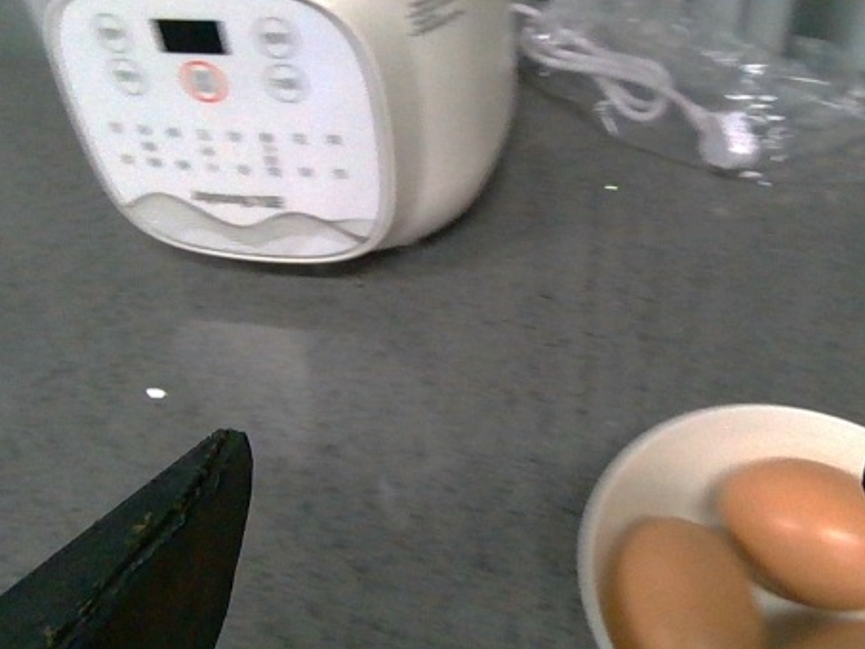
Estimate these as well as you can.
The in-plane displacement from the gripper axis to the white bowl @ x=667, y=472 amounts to 2 in right and 4 in down.
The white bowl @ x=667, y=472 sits 6 in from the gripper's fingertips.
